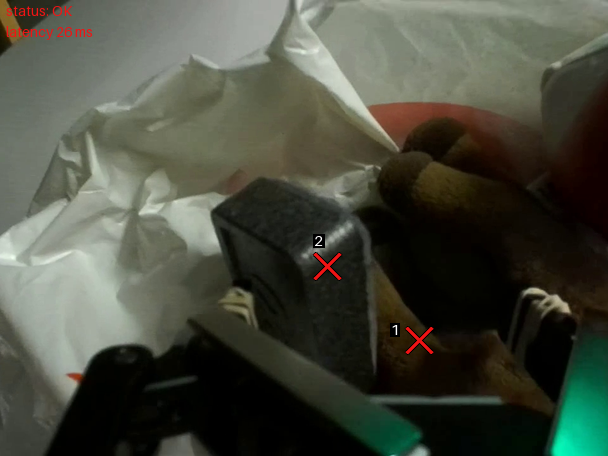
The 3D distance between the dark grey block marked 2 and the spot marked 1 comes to 61 millimetres.
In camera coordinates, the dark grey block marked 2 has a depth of 141 millimetres.
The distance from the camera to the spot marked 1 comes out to 179 millimetres.
